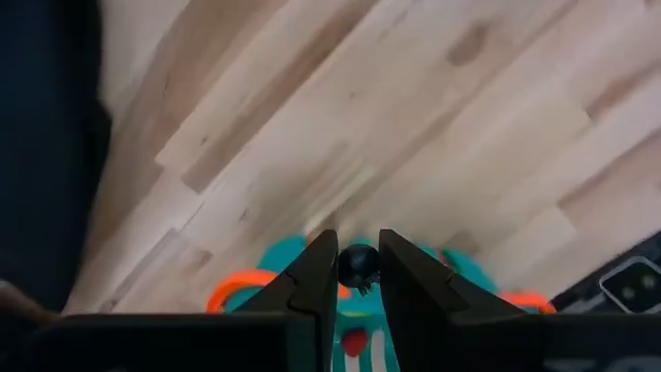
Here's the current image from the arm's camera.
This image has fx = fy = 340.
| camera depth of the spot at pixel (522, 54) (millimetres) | 235 |
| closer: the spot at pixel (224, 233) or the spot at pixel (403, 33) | spot at pixel (403, 33) |
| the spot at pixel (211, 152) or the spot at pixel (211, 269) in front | spot at pixel (211, 152) |
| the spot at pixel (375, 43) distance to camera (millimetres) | 229 |
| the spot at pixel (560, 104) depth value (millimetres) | 251 |
